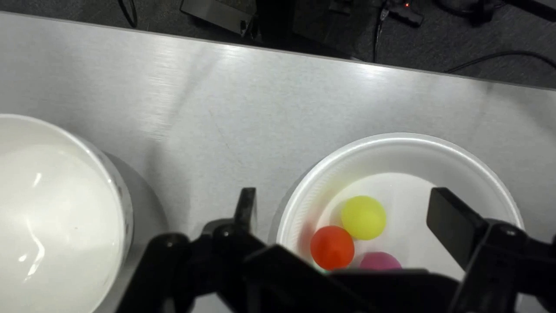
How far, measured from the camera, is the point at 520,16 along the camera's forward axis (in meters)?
1.024

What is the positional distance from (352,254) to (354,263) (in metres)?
0.039

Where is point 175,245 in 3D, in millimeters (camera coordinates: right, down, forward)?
(-34, 29, 106)

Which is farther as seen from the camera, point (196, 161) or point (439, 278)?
point (196, 161)

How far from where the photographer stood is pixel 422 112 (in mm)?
308

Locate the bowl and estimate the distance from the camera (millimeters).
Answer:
(52, 208), 301 millimeters

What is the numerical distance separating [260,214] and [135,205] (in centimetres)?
12.3

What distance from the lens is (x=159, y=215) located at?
0.313m

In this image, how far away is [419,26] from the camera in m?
1.019

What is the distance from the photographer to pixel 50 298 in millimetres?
288

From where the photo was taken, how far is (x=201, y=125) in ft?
1.015

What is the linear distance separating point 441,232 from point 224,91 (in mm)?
229

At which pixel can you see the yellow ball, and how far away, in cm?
(364,217), 27.6 cm

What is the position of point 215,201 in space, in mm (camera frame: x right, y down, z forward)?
(-62, 43, 312)

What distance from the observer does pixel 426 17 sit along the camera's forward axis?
1.030 metres

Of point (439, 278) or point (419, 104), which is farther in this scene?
point (419, 104)

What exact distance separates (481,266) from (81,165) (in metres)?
0.316

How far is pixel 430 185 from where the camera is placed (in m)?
0.305

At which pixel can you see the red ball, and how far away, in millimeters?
[332, 248], 270 millimeters

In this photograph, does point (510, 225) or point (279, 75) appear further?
point (279, 75)
